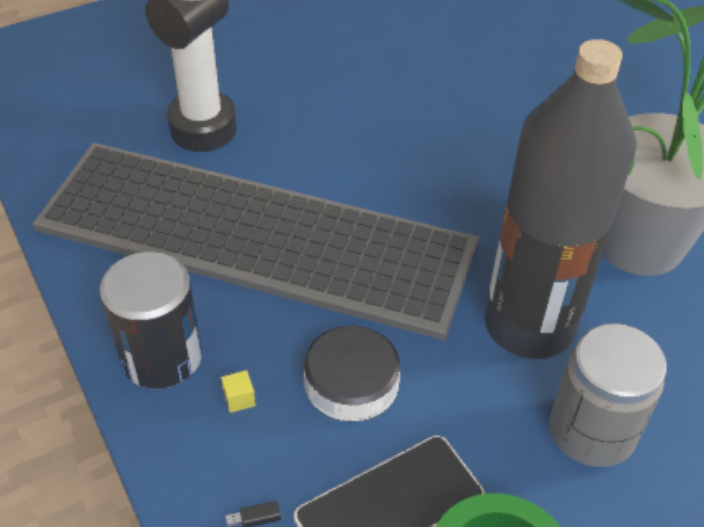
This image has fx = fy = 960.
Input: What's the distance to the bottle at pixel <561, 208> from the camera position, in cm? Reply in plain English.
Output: The range from the camera to the bottle at pixel <561, 208> is 74.5 centimetres.
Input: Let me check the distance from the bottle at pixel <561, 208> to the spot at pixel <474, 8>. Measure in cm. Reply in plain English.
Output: The distance separating the bottle at pixel <561, 208> and the spot at pixel <474, 8> is roughly 58.6 centimetres.
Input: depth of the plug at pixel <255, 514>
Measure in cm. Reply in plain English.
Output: From the viewpoint of this photo, the plug at pixel <255, 514> is 77.1 centimetres away.
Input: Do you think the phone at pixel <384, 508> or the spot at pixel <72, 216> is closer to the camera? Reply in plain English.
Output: Comparing the phone at pixel <384, 508> with the spot at pixel <72, 216>, the nearer to the camera is the phone at pixel <384, 508>.
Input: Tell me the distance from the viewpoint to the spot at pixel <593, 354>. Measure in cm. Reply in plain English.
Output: The spot at pixel <593, 354> appears at a camera distance of 75.9 centimetres.
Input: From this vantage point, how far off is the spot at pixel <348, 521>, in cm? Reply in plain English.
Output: The distance from the camera to the spot at pixel <348, 521> is 77.3 centimetres.
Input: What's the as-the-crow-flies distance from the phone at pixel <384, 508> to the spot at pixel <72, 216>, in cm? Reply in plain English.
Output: Taking depth into account, the phone at pixel <384, 508> and the spot at pixel <72, 216> are 44.3 centimetres apart.
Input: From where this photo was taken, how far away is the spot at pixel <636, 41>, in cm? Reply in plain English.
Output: The spot at pixel <636, 41> sits 84.4 centimetres from the camera.
